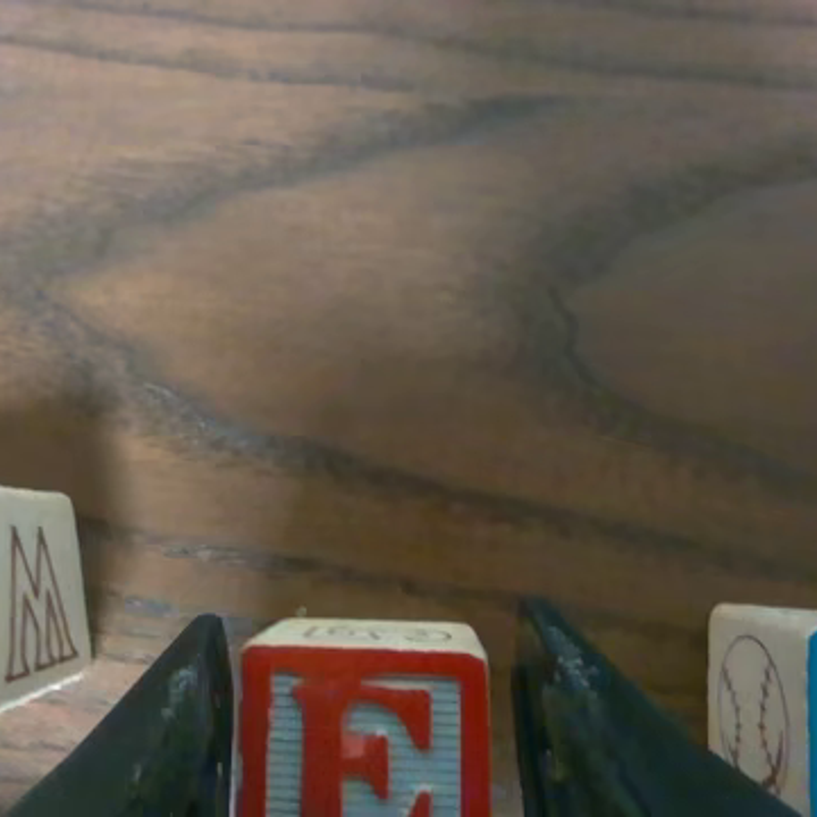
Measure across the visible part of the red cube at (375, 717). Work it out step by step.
Physical span: about 2.9 cm
Edges: (241, 717), (489, 717)
Span in pixels = 489 - 241 = 248 px
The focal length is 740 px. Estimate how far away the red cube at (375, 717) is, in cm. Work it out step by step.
Distance from the camera = focal length * physical span / span in pixels = 740 * 2.9 / 248 = 8.7 cm
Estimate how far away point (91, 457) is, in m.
0.126
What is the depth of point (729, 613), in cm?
10.7
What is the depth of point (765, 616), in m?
0.098
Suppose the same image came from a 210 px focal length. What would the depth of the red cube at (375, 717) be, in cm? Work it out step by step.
Distance from the camera = focal length * physical span / span in pixels = 210 * 2.9 / 248 = 2.5 cm
